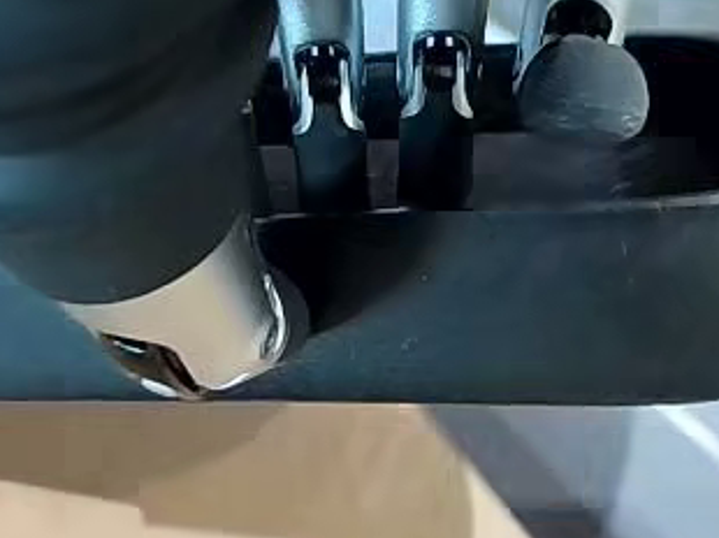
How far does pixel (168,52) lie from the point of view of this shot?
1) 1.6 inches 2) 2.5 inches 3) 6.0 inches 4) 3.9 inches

2

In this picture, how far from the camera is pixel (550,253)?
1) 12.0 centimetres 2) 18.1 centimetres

1

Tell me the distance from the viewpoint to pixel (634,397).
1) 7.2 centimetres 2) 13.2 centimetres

2

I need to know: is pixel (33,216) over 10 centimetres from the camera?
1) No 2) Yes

1

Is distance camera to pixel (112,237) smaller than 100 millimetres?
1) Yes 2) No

1

